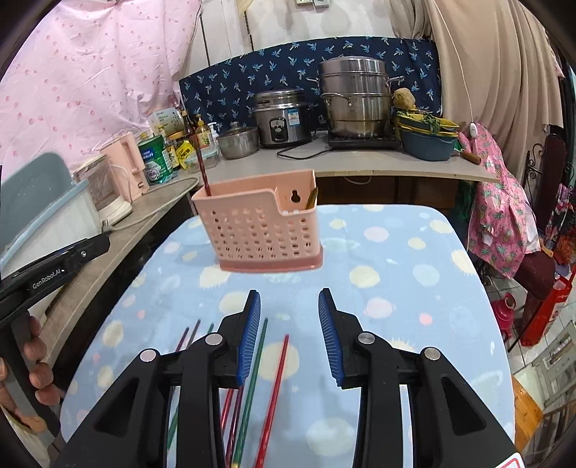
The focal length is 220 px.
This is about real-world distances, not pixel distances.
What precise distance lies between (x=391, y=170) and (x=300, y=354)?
0.564 metres

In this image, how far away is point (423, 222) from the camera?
1.344ft

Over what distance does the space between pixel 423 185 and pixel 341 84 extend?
1.532 ft

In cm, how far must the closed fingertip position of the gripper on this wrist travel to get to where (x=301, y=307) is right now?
18.4

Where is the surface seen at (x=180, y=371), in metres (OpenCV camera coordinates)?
(-0.039, 0.047, 0.063)

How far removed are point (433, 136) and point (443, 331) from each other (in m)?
0.625

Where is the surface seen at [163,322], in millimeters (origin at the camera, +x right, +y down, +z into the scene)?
(-209, 134, 310)

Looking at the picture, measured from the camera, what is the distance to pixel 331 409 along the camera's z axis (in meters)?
0.184

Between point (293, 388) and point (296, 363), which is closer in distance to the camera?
point (293, 388)

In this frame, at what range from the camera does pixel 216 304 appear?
331 mm

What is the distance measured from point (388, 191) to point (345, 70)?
47.1cm

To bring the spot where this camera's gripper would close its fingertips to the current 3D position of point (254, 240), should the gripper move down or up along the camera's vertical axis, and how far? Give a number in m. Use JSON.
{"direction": "up", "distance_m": 0.038}

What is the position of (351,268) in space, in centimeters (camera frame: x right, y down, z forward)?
(9.9, 4.2, 34.7)

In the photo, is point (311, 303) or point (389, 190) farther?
point (389, 190)

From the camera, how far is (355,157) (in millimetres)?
702

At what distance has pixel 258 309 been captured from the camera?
0.369ft

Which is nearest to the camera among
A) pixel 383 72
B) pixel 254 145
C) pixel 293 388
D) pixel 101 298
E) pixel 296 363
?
pixel 293 388

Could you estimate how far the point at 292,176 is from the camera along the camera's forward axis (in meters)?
0.334

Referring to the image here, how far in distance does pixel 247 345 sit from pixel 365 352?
0.046 meters

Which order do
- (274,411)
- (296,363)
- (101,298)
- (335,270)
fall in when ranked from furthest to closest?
(101,298)
(335,270)
(296,363)
(274,411)

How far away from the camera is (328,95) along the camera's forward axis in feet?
2.249

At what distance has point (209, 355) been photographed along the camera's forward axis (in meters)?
0.067

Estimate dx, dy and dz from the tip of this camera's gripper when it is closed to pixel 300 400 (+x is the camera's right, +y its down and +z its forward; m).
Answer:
(0.010, 0.137, 0.070)

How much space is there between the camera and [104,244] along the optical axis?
0.156m

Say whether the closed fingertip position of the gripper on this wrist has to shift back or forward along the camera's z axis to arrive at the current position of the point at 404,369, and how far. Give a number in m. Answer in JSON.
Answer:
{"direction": "back", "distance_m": 0.066}

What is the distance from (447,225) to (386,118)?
540 millimetres

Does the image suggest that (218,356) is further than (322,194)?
No
